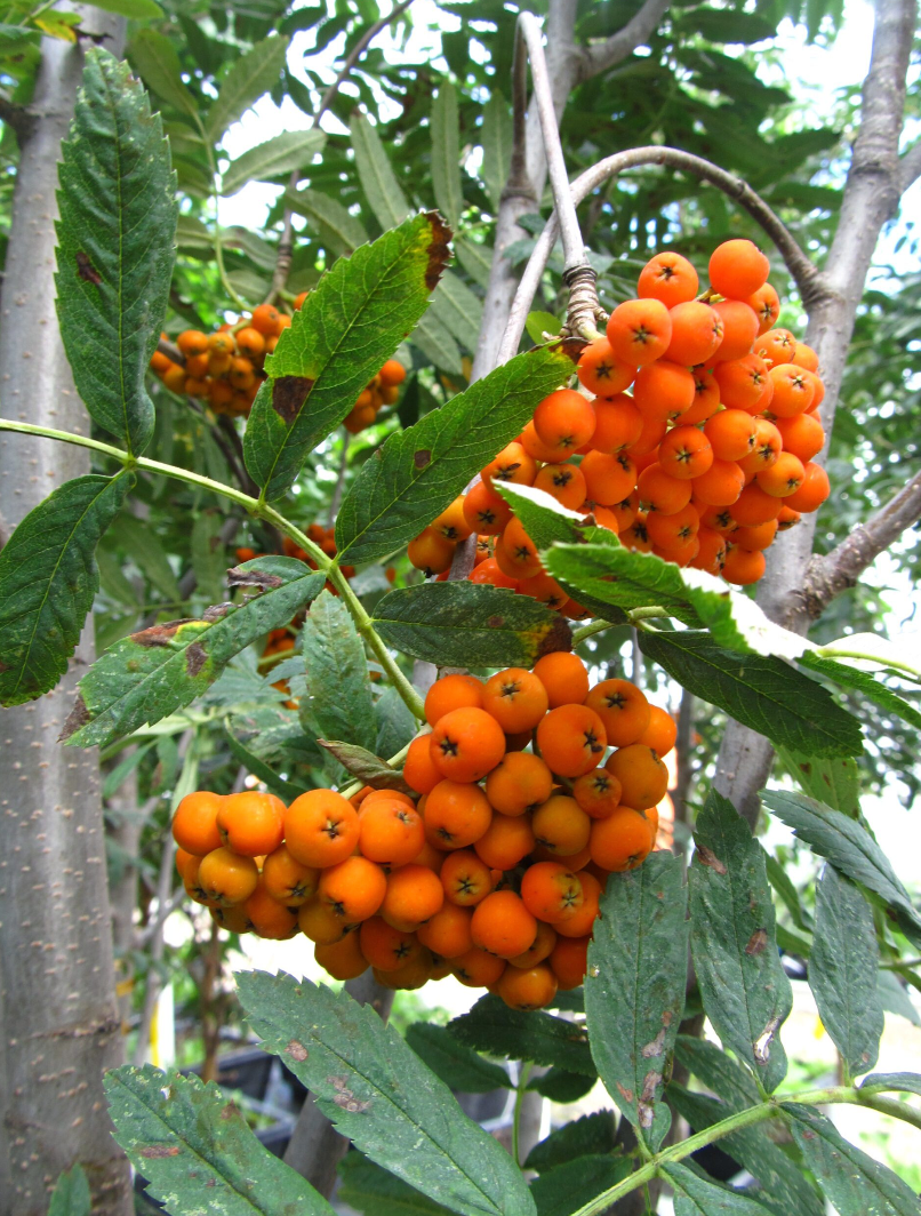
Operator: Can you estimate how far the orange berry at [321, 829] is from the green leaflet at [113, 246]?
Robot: It comes to 8.1 centimeters.
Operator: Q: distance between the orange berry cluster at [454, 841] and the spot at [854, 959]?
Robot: 6.2 centimeters or so.
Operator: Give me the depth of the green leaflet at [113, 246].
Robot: Maybe 15.2 centimeters.
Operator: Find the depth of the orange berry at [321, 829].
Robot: Maybe 14.8 centimeters.
